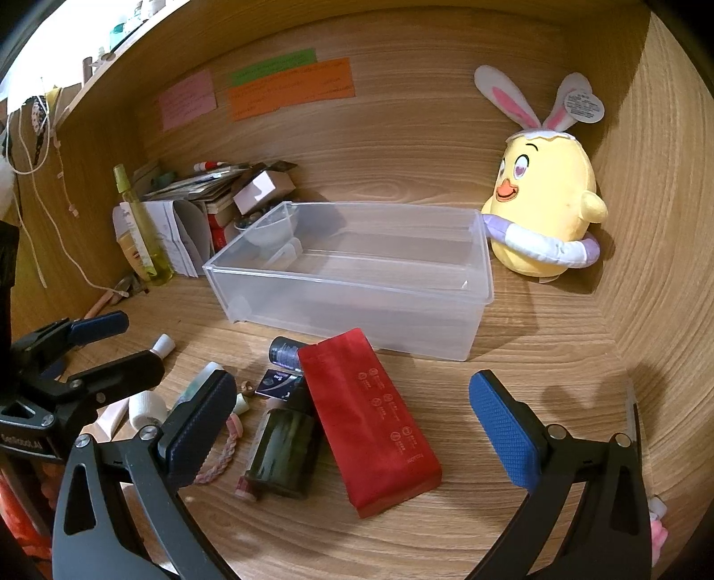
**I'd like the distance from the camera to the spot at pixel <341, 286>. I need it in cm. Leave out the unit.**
20.3

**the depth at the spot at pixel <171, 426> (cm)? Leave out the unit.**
6.5

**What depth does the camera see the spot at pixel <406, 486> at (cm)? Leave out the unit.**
12.5

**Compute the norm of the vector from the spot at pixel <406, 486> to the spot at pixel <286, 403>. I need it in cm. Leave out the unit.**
9.6

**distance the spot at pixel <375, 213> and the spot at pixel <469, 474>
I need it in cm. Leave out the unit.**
28.6

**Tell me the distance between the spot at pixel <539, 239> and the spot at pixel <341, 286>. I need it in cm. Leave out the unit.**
18.7

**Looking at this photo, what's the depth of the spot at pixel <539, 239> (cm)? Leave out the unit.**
20.8

